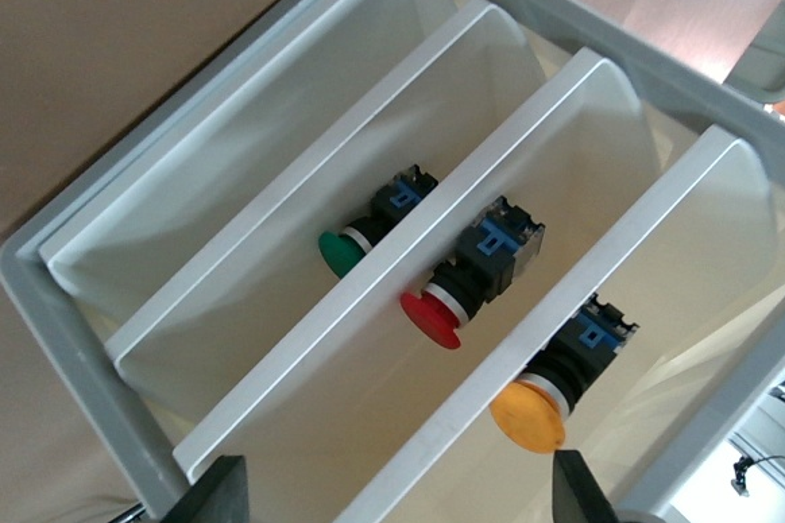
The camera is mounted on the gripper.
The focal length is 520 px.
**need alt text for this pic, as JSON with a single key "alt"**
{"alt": "Wrist camera view of a grey bin with white dividers holding green, red and orange mushroom-head push buttons"}

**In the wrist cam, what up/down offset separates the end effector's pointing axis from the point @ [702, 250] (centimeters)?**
Move 6.1 cm up.

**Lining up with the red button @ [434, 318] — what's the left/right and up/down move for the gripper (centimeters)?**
The offset is 1.0 cm to the right and 2.7 cm up.

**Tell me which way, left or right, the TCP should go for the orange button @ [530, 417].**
I'm going with right.

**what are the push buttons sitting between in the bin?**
white divider panels

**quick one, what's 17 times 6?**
102

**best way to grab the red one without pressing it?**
grip the dark body from the sides, not the red cap

